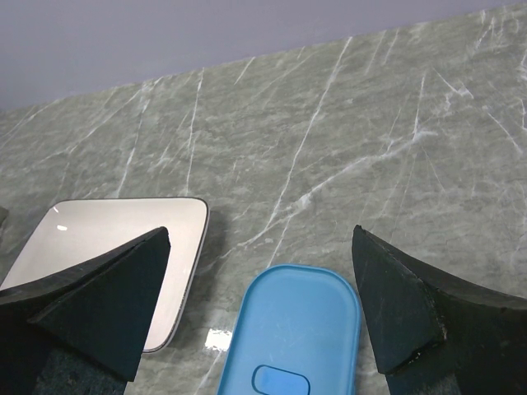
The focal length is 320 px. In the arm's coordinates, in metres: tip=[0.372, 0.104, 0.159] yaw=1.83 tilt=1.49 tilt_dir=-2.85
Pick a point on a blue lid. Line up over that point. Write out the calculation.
Blue lid: at (292, 337)
Spot straight below the gripper: (324, 315)
Offset right in the picture ~ -0.027 m
Offset up in the picture ~ -0.016 m
Picture right, in the arm's axes = (cos(yaw), sin(yaw)) = (cos(1.83), sin(1.83)) = (-0.256, 0.967)
Picture up, in the arm's axes = (-sin(yaw), cos(yaw)) = (-0.967, -0.256)
Move = offset right * picture right + offset up * picture up = -0.027 * (-0.256, 0.967) + (-0.016) * (-0.967, -0.256) = (0.022, -0.022) m
Target = tip + move = (0.372, 0.104) + (0.022, -0.022) = (0.394, 0.082) m
Length of the move = sqrt(0.022**2 + (-0.022)**2) = 0.031 m
Lined up already (within 0.02 m)? 0.031 >= 0.02, so no
